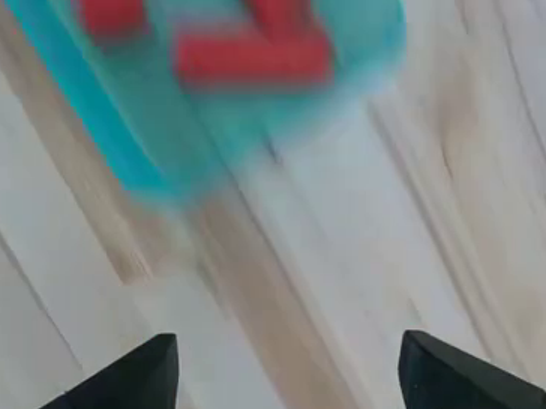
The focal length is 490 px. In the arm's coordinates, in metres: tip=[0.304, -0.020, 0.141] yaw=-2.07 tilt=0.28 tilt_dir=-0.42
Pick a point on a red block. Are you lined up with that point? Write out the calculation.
Red block: pixel (240, 57)
Where the gripper would land: (274, 283)
Error right in the picture ≈ -0.016 m
Error up in the picture ≈ 0.109 m
Picture right, in the arm's axes = (cos(yaw), sin(yaw)) = (cos(-2.07), sin(-2.07)) = (-0.479, -0.878)
Picture up, in the arm's axes = (-sin(yaw), cos(yaw)) = (0.878, -0.479)
Move = error right × picture right + error up × picture up = -0.016 × (-0.479, -0.878) + 0.109 × (0.878, -0.479) = (0.103, -0.038) m
Goal = tip + move = (0.304, -0.020) + (0.103, -0.038) = (0.407, -0.058) m
Distance to move = √(0.103² + (-0.038)²) = 0.110 m
Lined up (within 0.02 m)? 0.110 ≥ 0.02, so no
